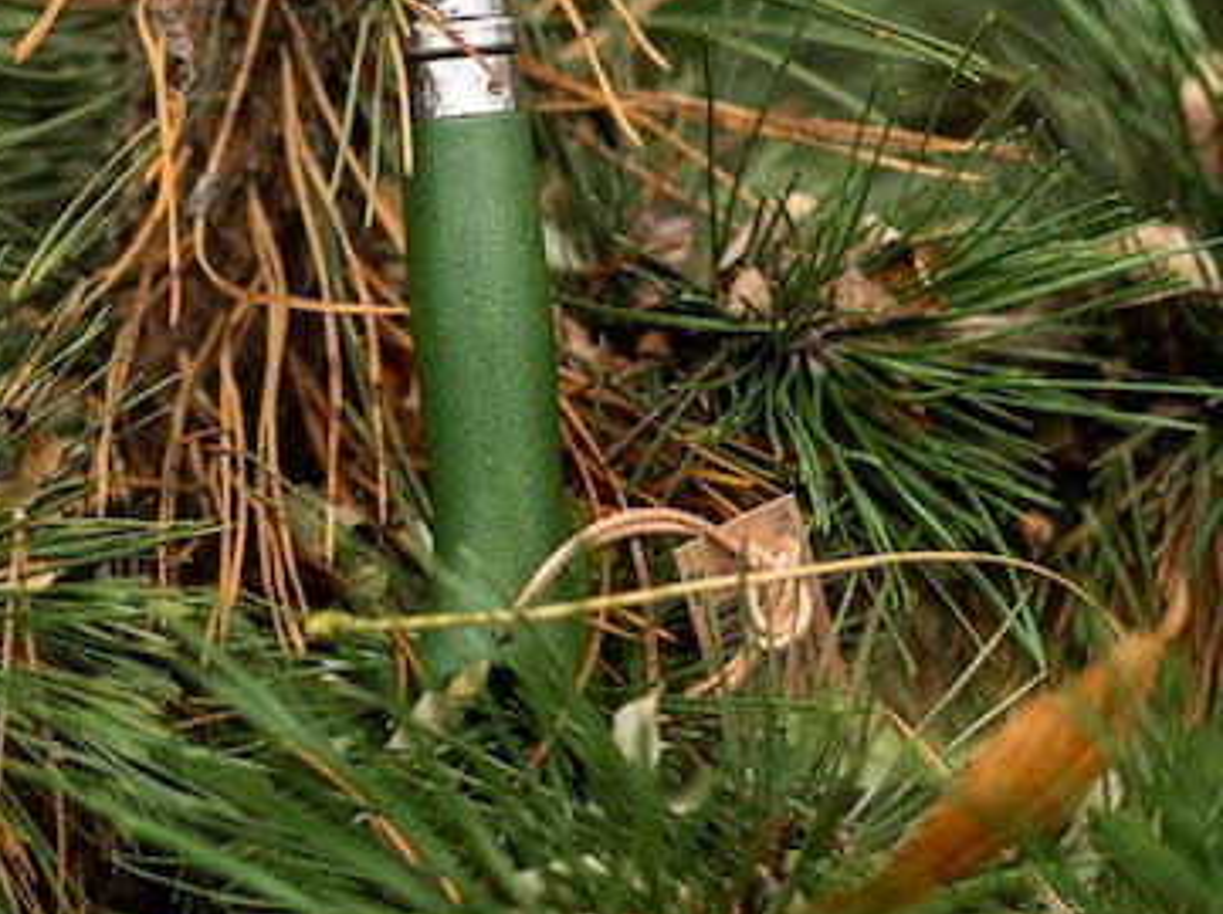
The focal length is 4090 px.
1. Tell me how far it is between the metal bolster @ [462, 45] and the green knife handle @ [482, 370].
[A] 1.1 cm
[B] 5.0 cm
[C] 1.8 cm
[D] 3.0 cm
B
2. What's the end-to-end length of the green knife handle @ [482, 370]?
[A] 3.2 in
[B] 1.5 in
A
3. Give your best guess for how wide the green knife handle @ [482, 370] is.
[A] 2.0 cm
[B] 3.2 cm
A
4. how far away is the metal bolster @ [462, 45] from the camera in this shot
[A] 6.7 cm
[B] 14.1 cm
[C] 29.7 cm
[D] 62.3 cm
D
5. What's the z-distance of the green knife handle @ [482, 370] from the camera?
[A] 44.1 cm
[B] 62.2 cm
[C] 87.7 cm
B
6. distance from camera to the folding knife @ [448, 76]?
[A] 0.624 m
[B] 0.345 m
A
